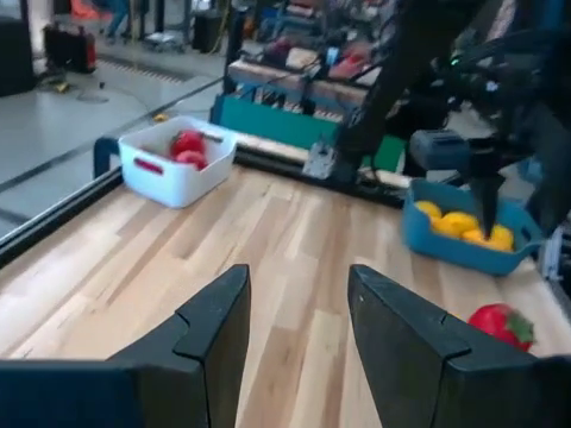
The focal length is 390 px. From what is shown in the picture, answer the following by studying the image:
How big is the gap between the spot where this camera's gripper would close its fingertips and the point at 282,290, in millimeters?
397

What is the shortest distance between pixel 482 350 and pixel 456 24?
1.729ft

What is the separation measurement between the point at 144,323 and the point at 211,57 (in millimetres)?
5806

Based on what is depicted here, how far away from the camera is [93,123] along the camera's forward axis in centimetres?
312.6

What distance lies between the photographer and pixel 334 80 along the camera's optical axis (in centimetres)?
180.1

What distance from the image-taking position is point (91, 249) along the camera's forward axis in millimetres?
490

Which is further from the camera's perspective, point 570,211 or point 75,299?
point 75,299

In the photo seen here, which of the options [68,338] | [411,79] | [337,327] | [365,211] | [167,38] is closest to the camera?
[68,338]

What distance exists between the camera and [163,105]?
3814mm

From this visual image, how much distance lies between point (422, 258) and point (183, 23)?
5.67 meters

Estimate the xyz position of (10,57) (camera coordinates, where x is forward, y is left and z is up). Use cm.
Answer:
(312.5, 232.3, 131.9)

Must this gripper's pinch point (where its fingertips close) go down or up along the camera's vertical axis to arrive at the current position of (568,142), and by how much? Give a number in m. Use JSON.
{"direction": "up", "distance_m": 0.069}

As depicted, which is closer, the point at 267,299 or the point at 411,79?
the point at 267,299

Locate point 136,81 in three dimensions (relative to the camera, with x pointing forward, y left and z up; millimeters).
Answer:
(4298, 1698, 1505)

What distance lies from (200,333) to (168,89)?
181.99 inches

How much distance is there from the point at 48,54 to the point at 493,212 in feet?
15.66

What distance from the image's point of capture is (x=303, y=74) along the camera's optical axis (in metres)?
1.78

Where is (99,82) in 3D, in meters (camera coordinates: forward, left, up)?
(4.014, 1.988, 1.401)

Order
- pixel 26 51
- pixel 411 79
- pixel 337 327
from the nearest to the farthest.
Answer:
pixel 337 327, pixel 411 79, pixel 26 51

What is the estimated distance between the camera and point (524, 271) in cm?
66.0

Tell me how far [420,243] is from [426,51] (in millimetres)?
284

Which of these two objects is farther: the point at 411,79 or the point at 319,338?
the point at 411,79

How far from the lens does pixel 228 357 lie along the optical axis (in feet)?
0.24

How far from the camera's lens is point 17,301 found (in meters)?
0.40

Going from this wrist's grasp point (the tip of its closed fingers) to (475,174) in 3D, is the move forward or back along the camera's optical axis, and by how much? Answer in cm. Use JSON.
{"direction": "forward", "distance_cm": 20.3}

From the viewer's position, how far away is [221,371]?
67mm

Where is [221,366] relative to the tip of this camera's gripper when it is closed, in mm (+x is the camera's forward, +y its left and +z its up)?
(-42, 17, -7)
